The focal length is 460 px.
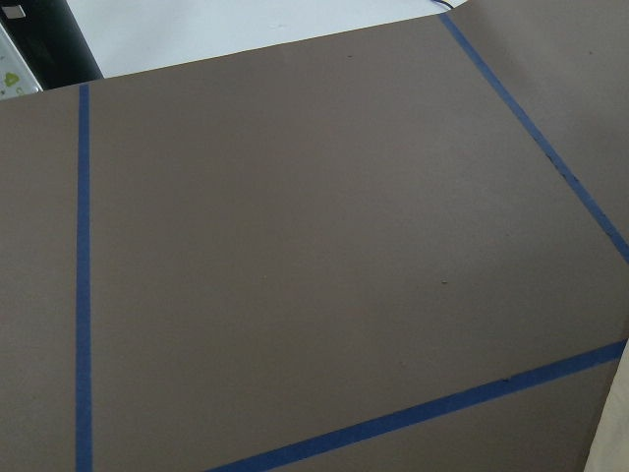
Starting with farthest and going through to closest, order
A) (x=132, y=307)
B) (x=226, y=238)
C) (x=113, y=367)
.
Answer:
(x=226, y=238)
(x=132, y=307)
(x=113, y=367)

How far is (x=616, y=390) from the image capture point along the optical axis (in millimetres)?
289

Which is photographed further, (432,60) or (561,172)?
(432,60)

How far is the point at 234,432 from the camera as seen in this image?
0.935ft

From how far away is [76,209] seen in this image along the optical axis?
384 mm

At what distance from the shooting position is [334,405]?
0.958 feet

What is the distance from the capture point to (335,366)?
306 mm

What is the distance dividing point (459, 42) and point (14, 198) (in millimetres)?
463

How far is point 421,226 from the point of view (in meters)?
0.37

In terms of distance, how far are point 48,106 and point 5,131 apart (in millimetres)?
46

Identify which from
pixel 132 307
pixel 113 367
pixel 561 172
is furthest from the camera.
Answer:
pixel 561 172

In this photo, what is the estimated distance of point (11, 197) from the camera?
39.3cm

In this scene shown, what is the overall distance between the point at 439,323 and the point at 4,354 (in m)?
0.30

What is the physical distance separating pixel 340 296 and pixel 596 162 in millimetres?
259

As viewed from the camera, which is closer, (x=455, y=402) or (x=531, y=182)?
(x=455, y=402)

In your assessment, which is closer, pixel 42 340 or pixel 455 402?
pixel 455 402

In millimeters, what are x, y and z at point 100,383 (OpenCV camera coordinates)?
(-142, 97, 303)

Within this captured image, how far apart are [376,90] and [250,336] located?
0.909 feet

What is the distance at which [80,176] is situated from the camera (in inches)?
15.91

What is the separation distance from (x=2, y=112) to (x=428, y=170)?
0.42 meters

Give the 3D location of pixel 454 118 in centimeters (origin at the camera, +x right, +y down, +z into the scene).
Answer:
(13.2, -11.3, 43.2)

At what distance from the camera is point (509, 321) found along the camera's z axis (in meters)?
0.32

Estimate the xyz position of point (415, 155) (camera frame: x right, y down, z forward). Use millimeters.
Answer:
(89, -74, 407)
